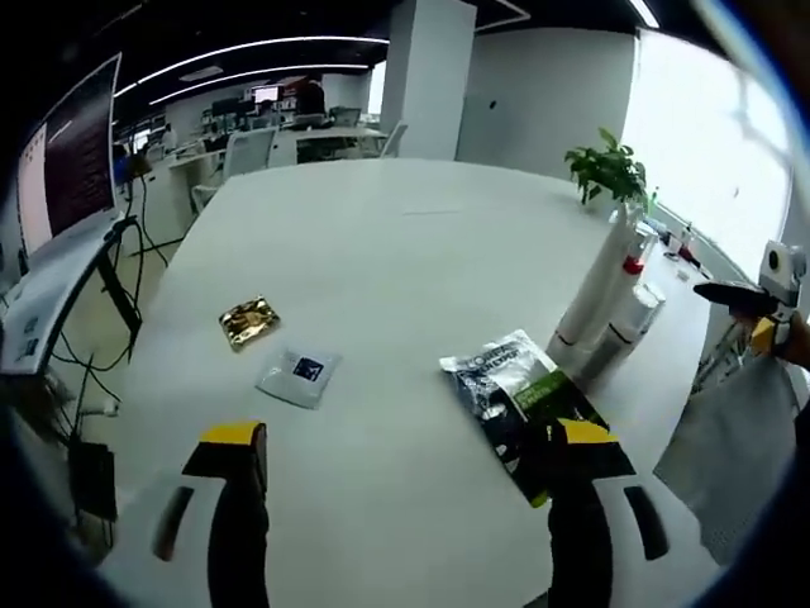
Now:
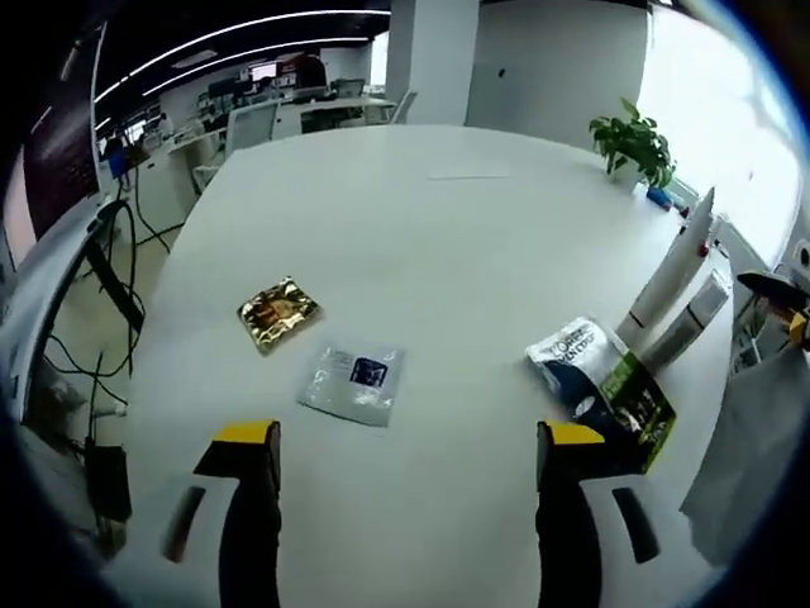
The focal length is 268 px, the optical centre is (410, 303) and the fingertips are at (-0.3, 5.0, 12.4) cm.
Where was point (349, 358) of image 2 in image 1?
[296, 357]
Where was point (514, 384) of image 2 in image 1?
[428, 388]
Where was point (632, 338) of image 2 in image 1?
[560, 356]
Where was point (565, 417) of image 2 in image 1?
[473, 420]
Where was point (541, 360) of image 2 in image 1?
[454, 370]
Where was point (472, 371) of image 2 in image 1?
[393, 375]
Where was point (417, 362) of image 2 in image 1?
[347, 365]
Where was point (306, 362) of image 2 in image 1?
[265, 359]
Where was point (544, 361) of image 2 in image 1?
[458, 371]
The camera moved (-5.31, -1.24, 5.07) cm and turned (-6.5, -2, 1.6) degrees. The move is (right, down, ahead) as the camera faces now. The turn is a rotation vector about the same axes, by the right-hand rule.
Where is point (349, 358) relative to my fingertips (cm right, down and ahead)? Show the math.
Same point in image 1: (296, 357)
Lens distortion: too large to triangulate
Depth ≈ 19.1 cm
Right of the camera ≈ -4.5 cm
Down from the camera ≈ 4.0 cm
Offset = (right, down, depth) - fingertips = (-4.5, 4.0, 19.1) - (-0.3, 5.0, 12.4) = (-4.2, -1.0, 6.7) cm
Between the fingers? no
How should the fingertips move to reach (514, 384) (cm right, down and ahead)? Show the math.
Same point in image 1: (428, 388)
Lens distortion: too large to triangulate
Depth ≈ 18.2 cm
Right of the camera ≈ 7.7 cm
Down from the camera ≈ 6.0 cm
Offset = (right, down, depth) - fingertips = (7.7, 6.0, 18.2) - (-0.3, 5.0, 12.4) = (8.0, 1.0, 5.8) cm
Between the fingers? no
